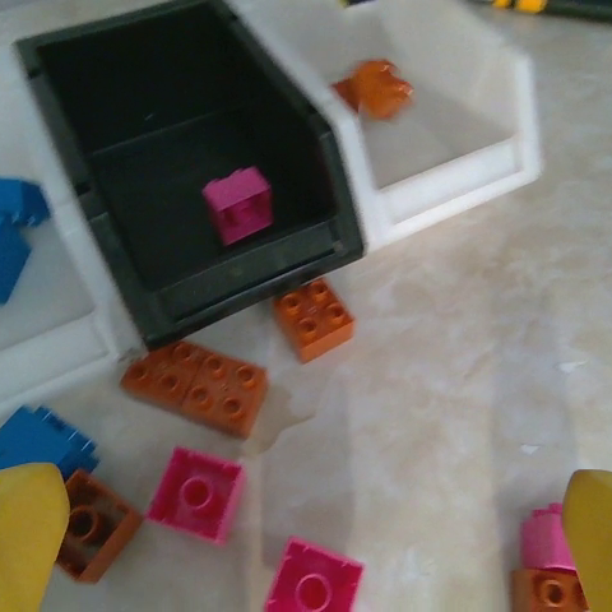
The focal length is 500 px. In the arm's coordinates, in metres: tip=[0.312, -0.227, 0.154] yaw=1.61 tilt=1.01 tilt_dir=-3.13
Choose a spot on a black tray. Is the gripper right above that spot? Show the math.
Black tray: pixel (292, 262)
Going straight down, the gripper lands at: (298, 559)
Gap right in the image ≈ -0.007 m
Gap up in the image ≈ 0.133 m
Image right, in the arm's axes = (cos(yaw), sin(yaw)) = (cos(1.61), sin(1.61)) = (-0.039, 0.999)
Image up, in the arm's axes = (-sin(yaw), cos(yaw)) = (-0.999, -0.039)
Move = gap right × image right + gap up × image up = -0.007 × (-0.039, 0.999) + 0.133 × (-0.999, -0.039) = (-0.133, -0.012) m
New position = tip + move = (0.312, -0.227) + (-0.133, -0.012) = (0.179, -0.239) m
Distance to move = √((-0.133)² + (-0.012)²) = 0.134 m
Lined up (within 0.02 m)? 0.134 ≥ 0.02, so no
